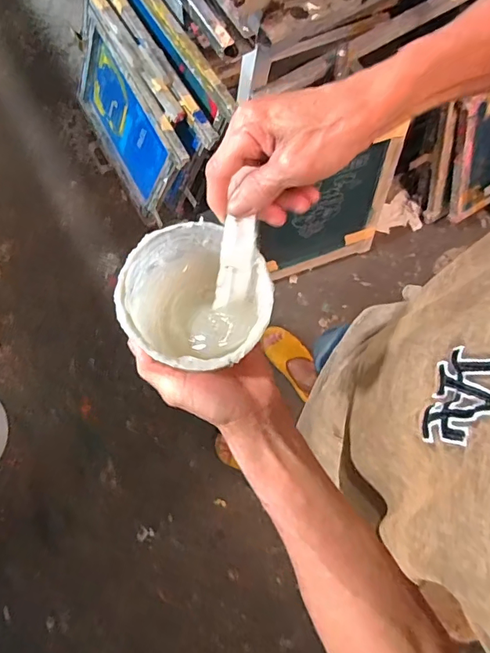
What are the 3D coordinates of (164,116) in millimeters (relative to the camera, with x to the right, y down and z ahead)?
(-191, -500, 945)

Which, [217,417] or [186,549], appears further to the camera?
[186,549]

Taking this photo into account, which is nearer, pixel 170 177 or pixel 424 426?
pixel 424 426

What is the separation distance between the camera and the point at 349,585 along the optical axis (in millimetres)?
339

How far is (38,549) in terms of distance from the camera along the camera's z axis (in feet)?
3.56

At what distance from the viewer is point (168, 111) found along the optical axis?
93.8cm

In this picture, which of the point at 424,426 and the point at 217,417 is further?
the point at 217,417

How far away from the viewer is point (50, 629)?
1093mm

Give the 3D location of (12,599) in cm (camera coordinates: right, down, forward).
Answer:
(-55.2, 61.5, 107.0)

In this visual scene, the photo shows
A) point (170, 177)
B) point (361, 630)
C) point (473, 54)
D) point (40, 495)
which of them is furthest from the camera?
point (40, 495)

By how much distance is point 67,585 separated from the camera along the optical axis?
110.6 centimetres

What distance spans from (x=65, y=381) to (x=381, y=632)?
100.6 cm

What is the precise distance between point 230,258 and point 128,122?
972 mm

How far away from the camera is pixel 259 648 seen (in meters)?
1.18

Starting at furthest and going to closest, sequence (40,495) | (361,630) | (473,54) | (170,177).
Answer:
1. (40,495)
2. (170,177)
3. (361,630)
4. (473,54)

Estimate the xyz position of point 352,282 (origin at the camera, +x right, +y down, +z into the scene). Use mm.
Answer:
(282, -140, 1272)

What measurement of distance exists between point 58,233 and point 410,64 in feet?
3.72

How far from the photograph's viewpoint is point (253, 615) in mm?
1176

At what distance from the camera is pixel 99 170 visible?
122.4 centimetres

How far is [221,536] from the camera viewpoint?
121.5cm

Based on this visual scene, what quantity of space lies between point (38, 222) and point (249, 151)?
110.5cm

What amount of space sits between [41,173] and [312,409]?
1052 mm

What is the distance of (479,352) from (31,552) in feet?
3.76
